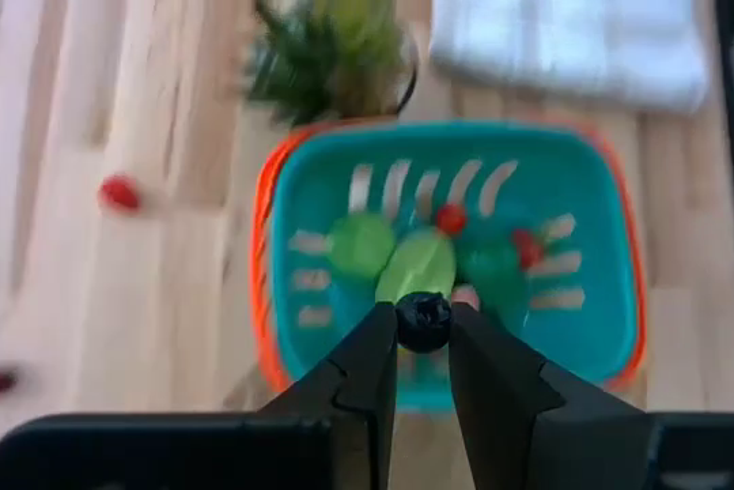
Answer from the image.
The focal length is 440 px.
Where does the small red ball at [529, 247] sit, left or right, with respect to the gripper?
right
Relative to my fingertips, how far to the side is the dark round berry at [423, 311]?
0.2 centimeters left
Teleop check — nudging the hand 40 centimeters forward, would it still be short of the small red ball at [529, 247]? Answer yes or no.
no
